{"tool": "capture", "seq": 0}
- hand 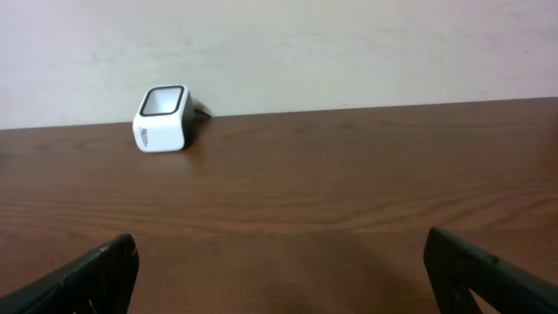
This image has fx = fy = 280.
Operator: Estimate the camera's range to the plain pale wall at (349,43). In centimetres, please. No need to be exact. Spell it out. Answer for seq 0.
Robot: fifty-three centimetres
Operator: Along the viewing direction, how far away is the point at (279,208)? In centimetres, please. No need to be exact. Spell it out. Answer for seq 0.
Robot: thirty-five centimetres
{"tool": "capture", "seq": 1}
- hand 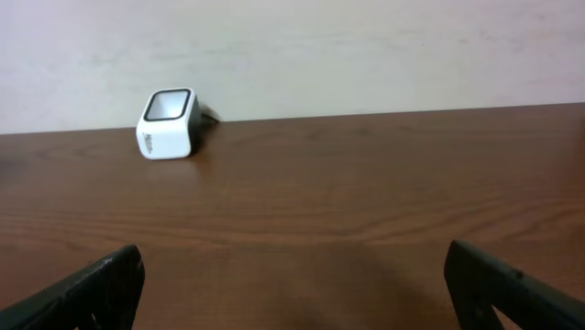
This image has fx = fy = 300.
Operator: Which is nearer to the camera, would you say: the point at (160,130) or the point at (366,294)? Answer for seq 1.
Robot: the point at (366,294)
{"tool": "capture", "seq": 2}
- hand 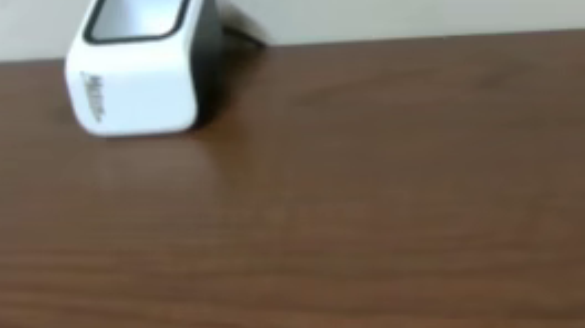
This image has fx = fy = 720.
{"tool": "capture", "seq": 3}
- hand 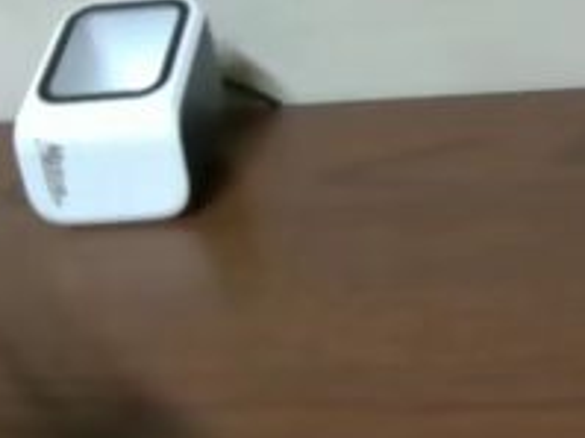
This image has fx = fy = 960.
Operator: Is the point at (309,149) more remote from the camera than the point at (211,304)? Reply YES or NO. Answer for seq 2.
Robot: YES
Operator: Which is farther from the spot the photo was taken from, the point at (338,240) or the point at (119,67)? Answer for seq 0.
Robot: the point at (119,67)
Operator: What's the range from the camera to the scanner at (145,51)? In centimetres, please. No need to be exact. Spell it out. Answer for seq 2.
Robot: forty-nine centimetres
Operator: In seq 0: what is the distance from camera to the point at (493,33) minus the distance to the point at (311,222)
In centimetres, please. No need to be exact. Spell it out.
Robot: eighteen centimetres
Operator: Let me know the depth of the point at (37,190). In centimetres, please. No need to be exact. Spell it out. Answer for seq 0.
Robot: forty-three centimetres
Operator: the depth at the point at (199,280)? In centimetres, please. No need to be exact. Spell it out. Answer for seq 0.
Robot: twenty-seven centimetres
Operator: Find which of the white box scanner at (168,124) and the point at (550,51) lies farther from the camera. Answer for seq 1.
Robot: the point at (550,51)
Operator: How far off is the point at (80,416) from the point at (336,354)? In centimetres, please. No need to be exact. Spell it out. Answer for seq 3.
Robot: ten centimetres
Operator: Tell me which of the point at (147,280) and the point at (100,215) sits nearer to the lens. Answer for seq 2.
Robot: the point at (147,280)
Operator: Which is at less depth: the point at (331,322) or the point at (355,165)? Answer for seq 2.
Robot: the point at (331,322)
